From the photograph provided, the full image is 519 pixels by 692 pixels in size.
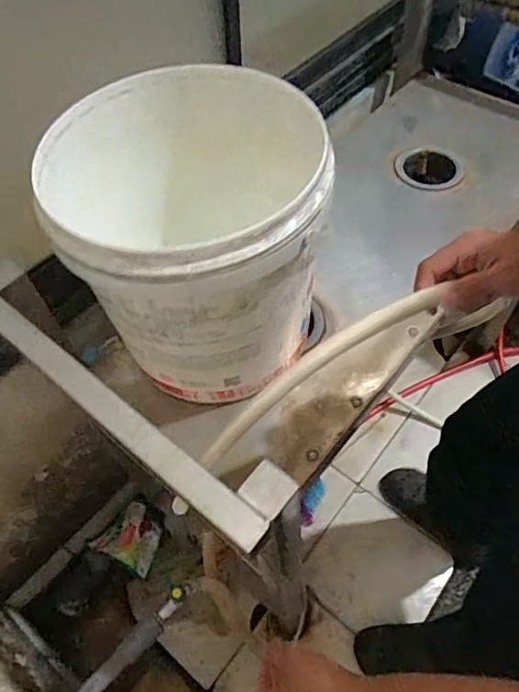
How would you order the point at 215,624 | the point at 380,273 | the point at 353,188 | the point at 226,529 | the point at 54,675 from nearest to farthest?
1. the point at 226,529
2. the point at 380,273
3. the point at 353,188
4. the point at 54,675
5. the point at 215,624

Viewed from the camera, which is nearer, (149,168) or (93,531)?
(149,168)

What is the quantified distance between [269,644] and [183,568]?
258mm

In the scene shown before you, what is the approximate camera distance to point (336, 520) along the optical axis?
1.302 meters

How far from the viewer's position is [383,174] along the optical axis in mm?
951

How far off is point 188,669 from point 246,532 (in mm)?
918

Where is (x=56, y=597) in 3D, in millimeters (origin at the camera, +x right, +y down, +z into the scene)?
(-455, 564, 1164)

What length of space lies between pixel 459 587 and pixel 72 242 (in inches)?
45.86

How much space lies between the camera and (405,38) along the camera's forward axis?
1.161 meters

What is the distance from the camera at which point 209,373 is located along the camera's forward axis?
0.633 m

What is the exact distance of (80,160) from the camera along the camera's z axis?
23.46 inches

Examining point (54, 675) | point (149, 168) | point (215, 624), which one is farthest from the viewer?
point (215, 624)

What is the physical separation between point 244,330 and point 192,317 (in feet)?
0.229

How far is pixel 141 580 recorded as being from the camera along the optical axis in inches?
48.35

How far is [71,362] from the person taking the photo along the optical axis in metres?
0.524

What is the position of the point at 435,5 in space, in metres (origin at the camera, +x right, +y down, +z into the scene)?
(0.354, -0.685, 1.047)

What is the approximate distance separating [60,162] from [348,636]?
1.125 meters

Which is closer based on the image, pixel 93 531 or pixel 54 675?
pixel 54 675

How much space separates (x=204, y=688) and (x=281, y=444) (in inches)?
30.29

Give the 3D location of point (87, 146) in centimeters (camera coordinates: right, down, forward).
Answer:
(-19.4, -22.6, 58.8)

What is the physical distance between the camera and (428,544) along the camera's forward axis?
1.249 m

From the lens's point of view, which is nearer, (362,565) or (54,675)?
(54,675)

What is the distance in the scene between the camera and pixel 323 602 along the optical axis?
1.218 m
